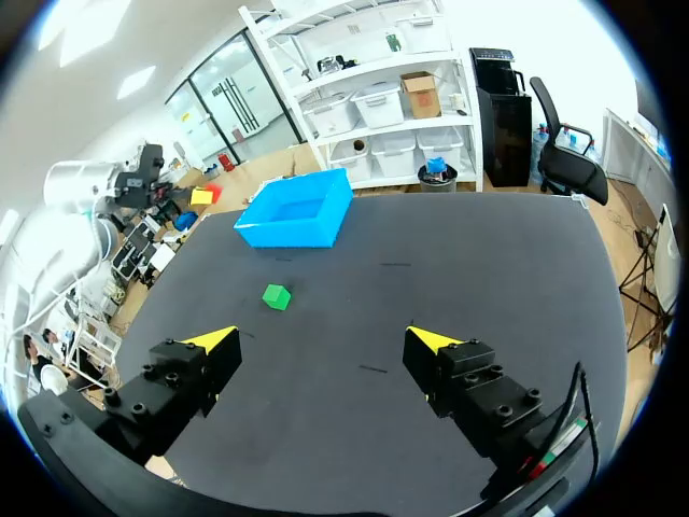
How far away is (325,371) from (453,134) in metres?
1.631

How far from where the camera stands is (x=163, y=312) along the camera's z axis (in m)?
0.487

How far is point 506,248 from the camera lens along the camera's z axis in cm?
27.0

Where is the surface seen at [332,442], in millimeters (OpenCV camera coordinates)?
(0, 219, 194)

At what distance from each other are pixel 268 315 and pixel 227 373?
286mm

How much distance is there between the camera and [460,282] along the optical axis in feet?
0.894

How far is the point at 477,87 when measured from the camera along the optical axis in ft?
3.362

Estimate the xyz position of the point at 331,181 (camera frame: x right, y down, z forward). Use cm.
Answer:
(-0.2, -15.6, 48.9)

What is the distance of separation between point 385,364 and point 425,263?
15.8 centimetres

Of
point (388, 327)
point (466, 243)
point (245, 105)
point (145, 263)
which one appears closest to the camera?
point (388, 327)

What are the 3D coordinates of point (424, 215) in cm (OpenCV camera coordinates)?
(16.6, -6.4, 38.2)

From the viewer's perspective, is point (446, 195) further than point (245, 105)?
No

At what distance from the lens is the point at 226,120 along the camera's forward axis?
11.046ft

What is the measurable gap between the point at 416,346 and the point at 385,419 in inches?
6.87

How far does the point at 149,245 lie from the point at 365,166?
2.614 meters

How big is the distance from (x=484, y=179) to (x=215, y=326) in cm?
186.1

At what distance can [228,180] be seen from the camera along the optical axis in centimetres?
358.7

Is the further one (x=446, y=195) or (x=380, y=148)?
(x=380, y=148)

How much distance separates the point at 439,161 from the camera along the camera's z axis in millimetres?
1198

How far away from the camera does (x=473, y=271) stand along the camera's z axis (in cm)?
27.4

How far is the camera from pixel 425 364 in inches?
3.26

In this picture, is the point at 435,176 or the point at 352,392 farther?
the point at 435,176

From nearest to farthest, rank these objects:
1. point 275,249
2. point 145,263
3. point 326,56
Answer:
point 275,249 → point 326,56 → point 145,263
